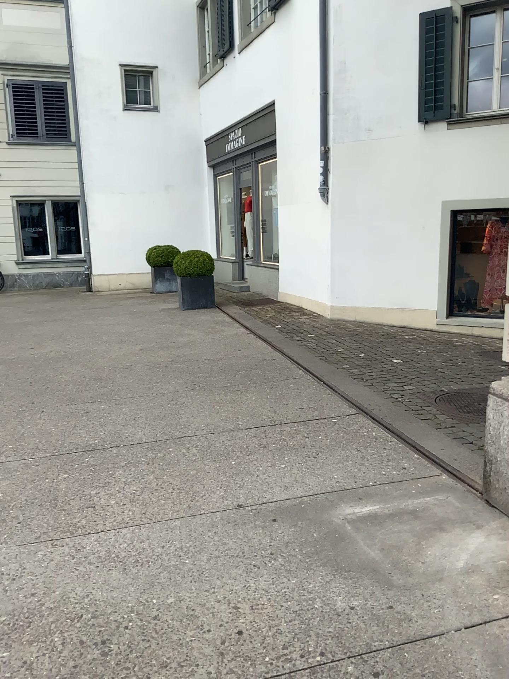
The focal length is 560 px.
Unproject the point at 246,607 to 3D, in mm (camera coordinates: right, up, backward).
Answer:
(-26, -1049, -2150)

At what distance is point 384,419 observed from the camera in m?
4.04

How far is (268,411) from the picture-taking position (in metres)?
4.40

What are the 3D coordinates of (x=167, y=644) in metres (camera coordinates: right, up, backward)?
(-0.30, -1.10, -1.99)

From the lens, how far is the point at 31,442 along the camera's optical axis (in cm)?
396

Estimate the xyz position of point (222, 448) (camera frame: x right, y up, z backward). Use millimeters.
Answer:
(-202, -766, -3719)

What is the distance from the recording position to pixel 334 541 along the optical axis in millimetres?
2574

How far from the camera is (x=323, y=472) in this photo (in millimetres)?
3287

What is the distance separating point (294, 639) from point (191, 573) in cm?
58

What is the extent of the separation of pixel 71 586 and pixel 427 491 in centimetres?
181

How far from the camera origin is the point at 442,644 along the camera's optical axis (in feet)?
6.28

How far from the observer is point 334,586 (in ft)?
7.38

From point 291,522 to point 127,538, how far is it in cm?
79

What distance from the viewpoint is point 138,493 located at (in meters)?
3.14

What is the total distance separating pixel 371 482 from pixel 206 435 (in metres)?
1.30

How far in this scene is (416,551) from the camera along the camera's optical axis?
8.03 feet
